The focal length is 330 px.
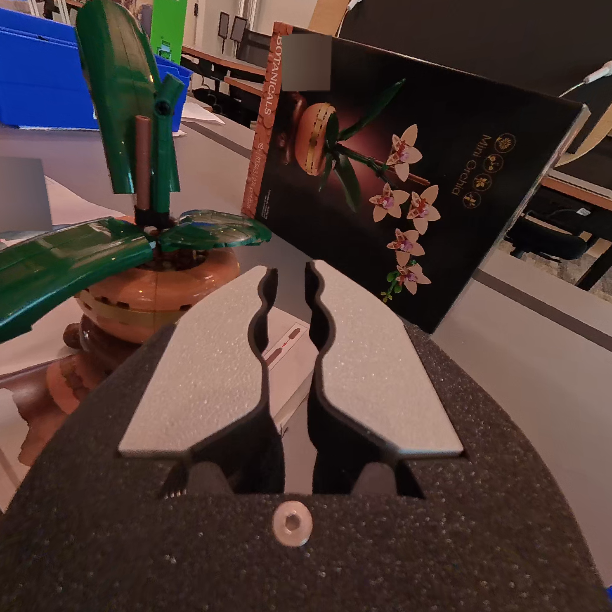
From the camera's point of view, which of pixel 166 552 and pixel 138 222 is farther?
pixel 138 222

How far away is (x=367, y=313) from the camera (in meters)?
0.099

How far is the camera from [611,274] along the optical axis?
3414 millimetres

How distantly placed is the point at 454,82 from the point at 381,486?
0.881ft

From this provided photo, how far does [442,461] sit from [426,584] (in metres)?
0.022

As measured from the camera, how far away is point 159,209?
0.491 ft

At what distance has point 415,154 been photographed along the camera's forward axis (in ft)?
0.853

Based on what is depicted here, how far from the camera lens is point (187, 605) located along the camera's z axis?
4.3 cm

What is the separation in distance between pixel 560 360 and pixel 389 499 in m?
0.371

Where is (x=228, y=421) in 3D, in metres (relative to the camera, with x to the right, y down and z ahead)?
(-0.016, 0.023, 0.068)

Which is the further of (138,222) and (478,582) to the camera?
(138,222)

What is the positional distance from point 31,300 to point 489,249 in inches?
10.78

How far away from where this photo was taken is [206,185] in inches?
17.25

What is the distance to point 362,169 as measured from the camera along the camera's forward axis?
29.0 centimetres

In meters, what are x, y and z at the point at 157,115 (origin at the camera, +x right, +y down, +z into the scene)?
(-0.059, -0.076, 0.127)

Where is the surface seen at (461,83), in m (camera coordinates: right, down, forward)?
(0.106, -0.155, 0.227)

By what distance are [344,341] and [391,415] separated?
0.93 inches

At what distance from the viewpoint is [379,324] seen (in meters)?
0.095

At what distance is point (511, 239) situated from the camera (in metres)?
1.936
